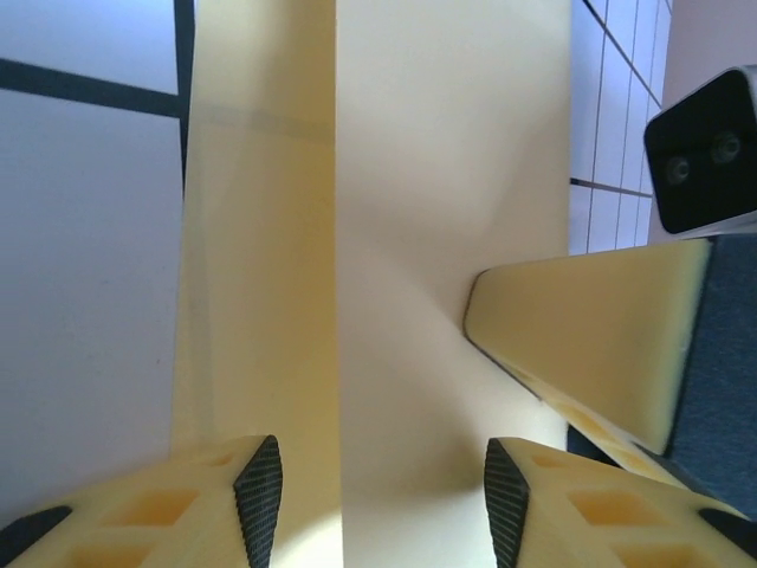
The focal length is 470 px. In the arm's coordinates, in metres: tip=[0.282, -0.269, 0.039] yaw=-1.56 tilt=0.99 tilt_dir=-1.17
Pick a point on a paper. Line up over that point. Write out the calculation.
Paper: at (450, 178)
Where the gripper would land: (343, 443)
Error right in the picture ≈ 0.036 m
Error up in the picture ≈ 0.058 m
Picture right, in the arm's axes = (cos(yaw), sin(yaw)) = (cos(-1.56), sin(-1.56)) = (0.011, -1.000)
Picture up, in the arm's axes = (-sin(yaw), cos(yaw)) = (1.000, 0.011)
Move = error right × picture right + error up × picture up = 0.036 × (0.011, -1.000) + 0.058 × (1.000, 0.011) = (0.058, -0.035) m
Target = tip + move = (0.282, -0.269) + (0.058, -0.035) = (0.340, -0.304) m
Length of the move = √(0.058² + (-0.035)²) = 0.068 m
Lined up to begin with (within 0.02 m)? 0.068 ≥ 0.02, so no
